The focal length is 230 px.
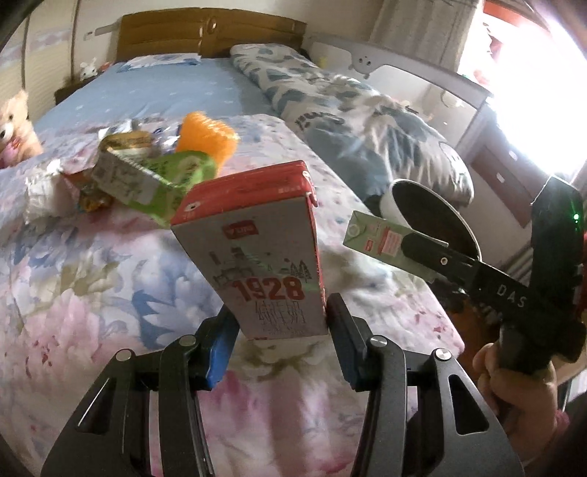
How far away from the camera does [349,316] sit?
0.299ft

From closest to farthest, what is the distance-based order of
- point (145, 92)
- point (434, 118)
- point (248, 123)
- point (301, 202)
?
1. point (301, 202)
2. point (248, 123)
3. point (145, 92)
4. point (434, 118)

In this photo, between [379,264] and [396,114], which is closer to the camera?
[379,264]

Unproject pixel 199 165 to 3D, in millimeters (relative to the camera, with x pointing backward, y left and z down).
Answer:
(-177, 71, -64)

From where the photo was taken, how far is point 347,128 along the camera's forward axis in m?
0.42

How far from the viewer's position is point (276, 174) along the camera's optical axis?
71 millimetres

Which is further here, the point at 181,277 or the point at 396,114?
the point at 396,114

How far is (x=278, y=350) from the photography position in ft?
0.48

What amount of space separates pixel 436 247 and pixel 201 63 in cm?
193.9

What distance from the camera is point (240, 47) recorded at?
1390mm

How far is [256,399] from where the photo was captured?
0.12m

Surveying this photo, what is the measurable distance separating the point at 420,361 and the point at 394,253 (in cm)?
11.6

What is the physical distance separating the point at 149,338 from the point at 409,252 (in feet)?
0.66

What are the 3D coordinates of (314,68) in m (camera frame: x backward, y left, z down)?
(-1.127, -0.203, -1.100)

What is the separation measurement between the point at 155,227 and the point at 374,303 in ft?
0.70

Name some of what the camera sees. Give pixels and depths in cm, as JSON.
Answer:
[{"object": "bed", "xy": [92, 294], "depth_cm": 13.2}, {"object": "red carton", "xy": [257, 250], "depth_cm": 7.1}]

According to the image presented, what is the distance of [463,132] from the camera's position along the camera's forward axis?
2.089 ft

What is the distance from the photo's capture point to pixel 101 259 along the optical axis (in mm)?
153
